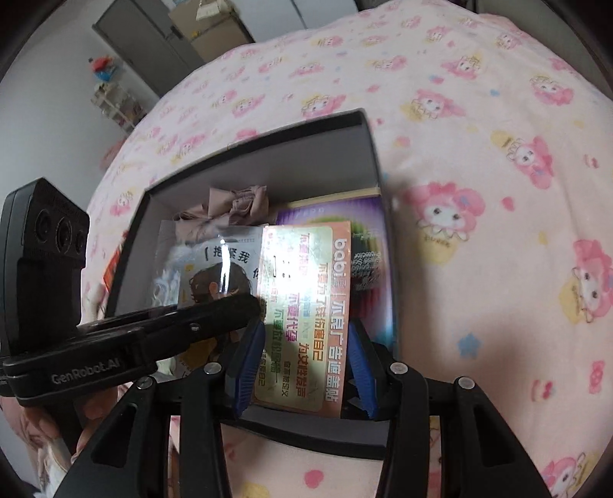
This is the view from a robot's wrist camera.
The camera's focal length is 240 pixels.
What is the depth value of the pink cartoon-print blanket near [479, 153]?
That's 0.200 m.
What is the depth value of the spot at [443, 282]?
That's 0.176 m.
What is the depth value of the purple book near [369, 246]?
That's 0.188 m.
